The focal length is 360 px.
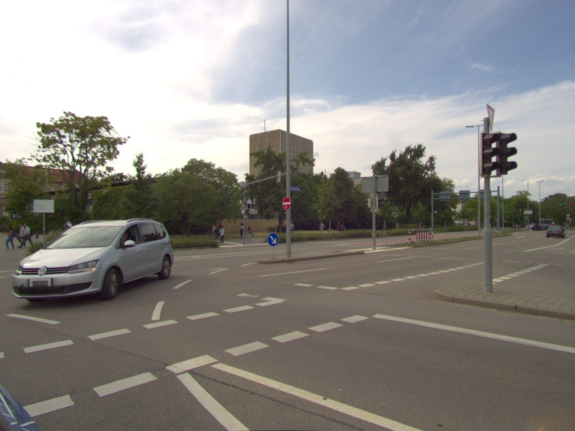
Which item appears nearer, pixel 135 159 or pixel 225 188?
pixel 135 159

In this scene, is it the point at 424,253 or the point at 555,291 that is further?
the point at 424,253

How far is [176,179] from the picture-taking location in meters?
35.3

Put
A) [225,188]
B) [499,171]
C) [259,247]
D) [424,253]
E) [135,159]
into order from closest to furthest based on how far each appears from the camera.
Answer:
1. [499,171]
2. [424,253]
3. [135,159]
4. [259,247]
5. [225,188]

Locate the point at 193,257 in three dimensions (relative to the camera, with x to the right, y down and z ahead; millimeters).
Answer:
(-5160, 2267, 19647)

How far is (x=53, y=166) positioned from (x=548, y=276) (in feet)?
192

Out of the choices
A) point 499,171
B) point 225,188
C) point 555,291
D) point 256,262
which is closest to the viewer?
point 499,171

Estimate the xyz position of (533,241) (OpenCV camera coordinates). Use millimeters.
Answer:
(23014, 2329, 33922)

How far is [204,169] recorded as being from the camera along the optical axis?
118 ft

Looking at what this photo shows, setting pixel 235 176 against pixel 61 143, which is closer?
pixel 235 176

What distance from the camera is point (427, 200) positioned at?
3091 inches

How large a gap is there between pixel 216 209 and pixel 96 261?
3335cm

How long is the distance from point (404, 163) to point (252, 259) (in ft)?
217

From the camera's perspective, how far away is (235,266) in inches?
559

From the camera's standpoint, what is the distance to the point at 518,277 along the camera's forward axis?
389 inches

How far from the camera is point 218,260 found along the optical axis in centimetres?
1734

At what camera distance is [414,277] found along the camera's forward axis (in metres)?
10.2

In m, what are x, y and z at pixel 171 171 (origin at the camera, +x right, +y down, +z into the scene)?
(-11.44, -4.18, 35.25)

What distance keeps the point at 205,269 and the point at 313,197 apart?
3454 cm

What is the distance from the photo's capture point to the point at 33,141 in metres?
48.0

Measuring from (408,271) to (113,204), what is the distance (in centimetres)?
4156

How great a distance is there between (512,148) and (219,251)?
70.0ft

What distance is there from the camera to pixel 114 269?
25.2 ft
